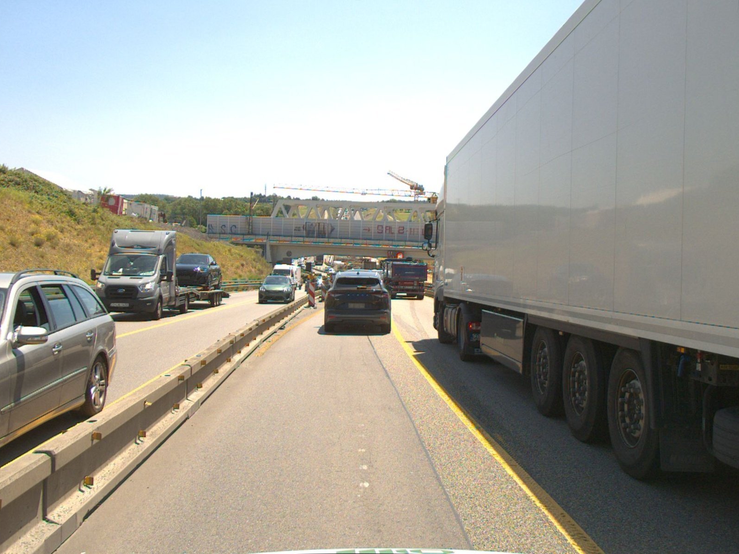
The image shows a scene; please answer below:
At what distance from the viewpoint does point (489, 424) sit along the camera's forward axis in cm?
785

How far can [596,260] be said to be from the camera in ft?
21.6

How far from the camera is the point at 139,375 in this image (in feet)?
36.1

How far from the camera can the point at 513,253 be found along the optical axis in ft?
32.0

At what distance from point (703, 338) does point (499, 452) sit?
2.51m

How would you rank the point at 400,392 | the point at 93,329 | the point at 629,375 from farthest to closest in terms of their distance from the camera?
the point at 400,392, the point at 93,329, the point at 629,375

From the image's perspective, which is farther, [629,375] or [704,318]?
[629,375]

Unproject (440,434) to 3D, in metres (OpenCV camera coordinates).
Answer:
(0.69, 1.45, 7.24)

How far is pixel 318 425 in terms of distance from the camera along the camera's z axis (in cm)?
760

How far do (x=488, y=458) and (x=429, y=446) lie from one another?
574mm

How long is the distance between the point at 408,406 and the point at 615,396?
10.0 ft

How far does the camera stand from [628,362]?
6.19 meters

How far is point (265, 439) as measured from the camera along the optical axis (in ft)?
22.8

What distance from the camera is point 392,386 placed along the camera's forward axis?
10.4 metres

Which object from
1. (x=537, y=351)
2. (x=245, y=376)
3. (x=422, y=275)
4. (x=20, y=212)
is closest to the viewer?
(x=537, y=351)

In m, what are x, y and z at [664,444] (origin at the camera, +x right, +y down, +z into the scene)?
(2.10, 1.14, 5.35)

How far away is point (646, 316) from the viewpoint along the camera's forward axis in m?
5.47

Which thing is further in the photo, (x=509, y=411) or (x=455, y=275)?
(x=455, y=275)

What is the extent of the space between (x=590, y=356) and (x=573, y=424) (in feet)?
3.93

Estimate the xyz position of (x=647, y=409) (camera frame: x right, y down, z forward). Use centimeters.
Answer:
(212, 96, 573)

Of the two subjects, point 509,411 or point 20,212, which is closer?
point 509,411

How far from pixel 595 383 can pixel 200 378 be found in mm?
4568

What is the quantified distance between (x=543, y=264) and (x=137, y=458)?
471cm
